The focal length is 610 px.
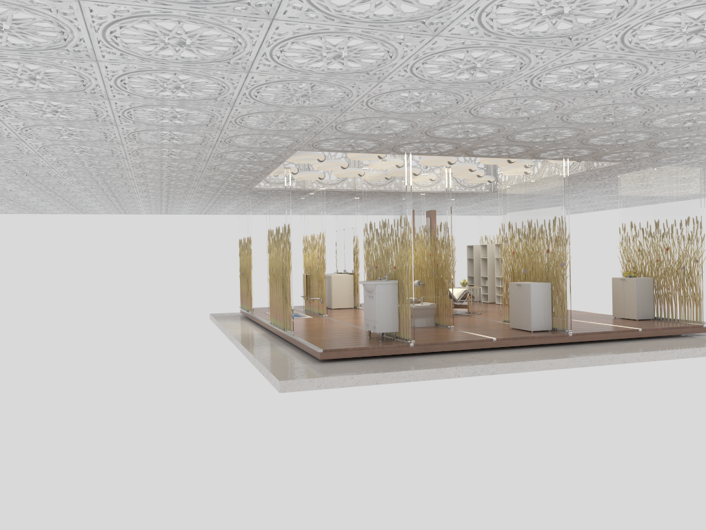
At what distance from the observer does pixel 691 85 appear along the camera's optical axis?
610cm

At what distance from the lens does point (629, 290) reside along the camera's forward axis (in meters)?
10.6

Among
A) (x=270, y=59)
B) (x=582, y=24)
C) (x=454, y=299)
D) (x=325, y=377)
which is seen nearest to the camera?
(x=582, y=24)

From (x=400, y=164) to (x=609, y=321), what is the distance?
15.9ft

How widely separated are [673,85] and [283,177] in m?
5.55

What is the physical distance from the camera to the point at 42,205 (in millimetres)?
16641

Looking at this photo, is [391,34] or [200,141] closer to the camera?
[391,34]

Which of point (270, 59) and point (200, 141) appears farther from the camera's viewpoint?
point (200, 141)

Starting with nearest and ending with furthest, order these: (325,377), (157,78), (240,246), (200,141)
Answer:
(157,78) < (325,377) < (200,141) < (240,246)

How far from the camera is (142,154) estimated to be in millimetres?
9268

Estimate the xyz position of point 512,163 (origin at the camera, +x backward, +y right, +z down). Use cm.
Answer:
(-1236, 323, -206)

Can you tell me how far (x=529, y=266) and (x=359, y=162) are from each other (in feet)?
20.0

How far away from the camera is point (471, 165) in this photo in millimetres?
12734

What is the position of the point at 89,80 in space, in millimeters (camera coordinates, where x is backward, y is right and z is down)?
(-5522, -2376, -1666)

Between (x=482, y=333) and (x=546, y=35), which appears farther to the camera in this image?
(x=482, y=333)

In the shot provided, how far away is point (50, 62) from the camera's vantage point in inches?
198

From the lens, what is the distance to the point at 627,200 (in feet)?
36.4

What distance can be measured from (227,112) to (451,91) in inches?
96.8

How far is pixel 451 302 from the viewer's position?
9.80 m

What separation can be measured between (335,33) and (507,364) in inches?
182

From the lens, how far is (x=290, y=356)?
27.4 ft

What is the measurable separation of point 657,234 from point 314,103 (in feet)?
22.9

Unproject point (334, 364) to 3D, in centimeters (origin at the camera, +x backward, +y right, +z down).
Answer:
(-760, -24, 124)
